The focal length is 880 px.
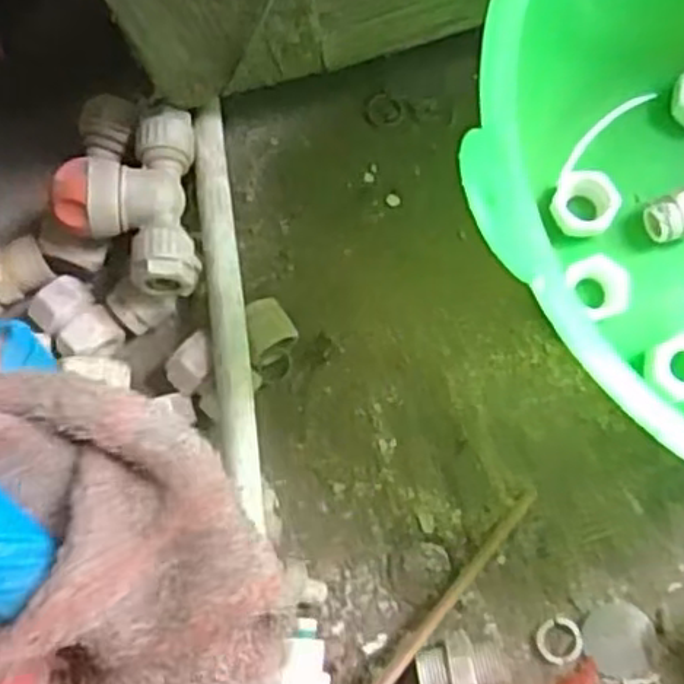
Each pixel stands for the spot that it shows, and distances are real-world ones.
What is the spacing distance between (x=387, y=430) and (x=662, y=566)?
144 mm

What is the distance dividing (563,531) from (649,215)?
0.520ft

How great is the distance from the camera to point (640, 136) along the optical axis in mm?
452

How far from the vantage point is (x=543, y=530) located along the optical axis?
42.5cm

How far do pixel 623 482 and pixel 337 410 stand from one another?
0.468 ft

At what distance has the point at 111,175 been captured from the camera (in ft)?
1.337

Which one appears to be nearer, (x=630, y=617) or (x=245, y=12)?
(x=245, y=12)

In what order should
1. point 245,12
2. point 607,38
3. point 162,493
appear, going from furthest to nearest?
1. point 607,38
2. point 245,12
3. point 162,493

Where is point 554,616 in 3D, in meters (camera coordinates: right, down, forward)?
(0.100, 0.128, 0.416)

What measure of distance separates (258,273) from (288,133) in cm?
7.7

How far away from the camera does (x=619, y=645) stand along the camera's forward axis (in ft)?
1.350

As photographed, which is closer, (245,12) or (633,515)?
(245,12)

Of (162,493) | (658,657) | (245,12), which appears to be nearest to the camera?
(162,493)

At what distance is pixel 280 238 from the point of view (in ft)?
1.490

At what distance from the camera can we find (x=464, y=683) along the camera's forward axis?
39.1 centimetres

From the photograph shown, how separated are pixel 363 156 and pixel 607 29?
14.2 cm

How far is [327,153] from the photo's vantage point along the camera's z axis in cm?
46.2

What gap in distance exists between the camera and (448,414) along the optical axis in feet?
1.428

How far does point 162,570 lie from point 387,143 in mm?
323

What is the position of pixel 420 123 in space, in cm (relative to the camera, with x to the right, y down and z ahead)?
(4.1, -11.5, 46.1)

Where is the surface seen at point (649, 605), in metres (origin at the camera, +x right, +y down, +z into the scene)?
(0.144, 0.123, 0.415)

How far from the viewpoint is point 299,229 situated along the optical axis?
45.5cm
